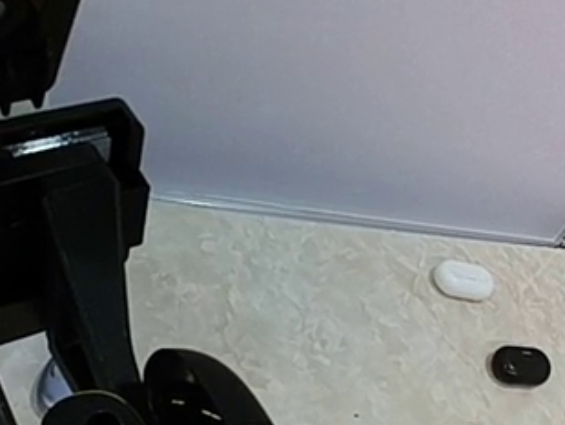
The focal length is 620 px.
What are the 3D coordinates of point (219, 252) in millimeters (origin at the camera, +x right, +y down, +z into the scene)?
(-56, 36, 554)

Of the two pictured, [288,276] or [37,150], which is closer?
[37,150]

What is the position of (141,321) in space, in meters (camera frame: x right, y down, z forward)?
(-0.111, 0.087, 0.479)

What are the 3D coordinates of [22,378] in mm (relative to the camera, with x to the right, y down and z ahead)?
(-186, 121, 412)

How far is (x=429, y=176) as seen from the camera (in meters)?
0.683

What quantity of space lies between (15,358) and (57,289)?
1.047 ft

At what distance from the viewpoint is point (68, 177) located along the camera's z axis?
0.148m

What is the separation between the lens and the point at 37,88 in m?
0.119

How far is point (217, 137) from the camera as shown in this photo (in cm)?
60.1

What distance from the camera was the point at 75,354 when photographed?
16.0 cm

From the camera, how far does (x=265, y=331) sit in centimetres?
51.3

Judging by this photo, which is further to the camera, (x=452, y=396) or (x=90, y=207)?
(x=452, y=396)

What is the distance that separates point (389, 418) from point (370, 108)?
29.3 cm

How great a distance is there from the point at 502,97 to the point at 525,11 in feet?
0.335

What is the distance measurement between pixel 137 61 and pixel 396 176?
1.011 feet

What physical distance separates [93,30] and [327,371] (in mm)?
347

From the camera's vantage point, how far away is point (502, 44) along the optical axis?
1.848 ft

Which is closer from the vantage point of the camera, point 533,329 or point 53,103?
point 53,103

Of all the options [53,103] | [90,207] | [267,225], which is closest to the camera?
[90,207]

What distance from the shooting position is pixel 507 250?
2.261 feet

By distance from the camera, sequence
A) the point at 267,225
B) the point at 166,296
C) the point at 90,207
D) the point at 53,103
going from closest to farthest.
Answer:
the point at 90,207, the point at 166,296, the point at 53,103, the point at 267,225

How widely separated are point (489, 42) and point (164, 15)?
0.304 m

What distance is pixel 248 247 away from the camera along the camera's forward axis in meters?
0.569
